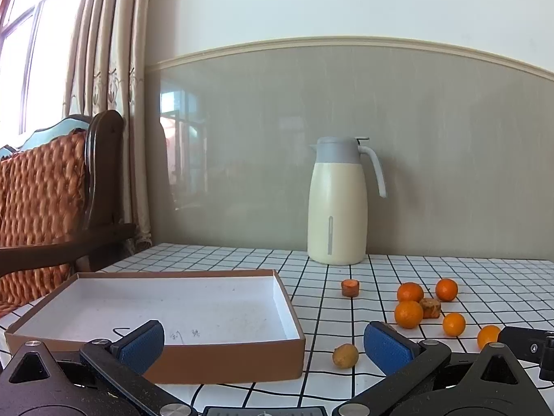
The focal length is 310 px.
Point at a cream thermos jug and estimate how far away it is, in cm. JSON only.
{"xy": [338, 189], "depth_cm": 60.1}
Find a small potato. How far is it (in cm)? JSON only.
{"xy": [345, 355], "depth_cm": 28.4}
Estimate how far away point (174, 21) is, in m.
0.744
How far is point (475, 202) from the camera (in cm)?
64.5
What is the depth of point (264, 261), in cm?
67.1
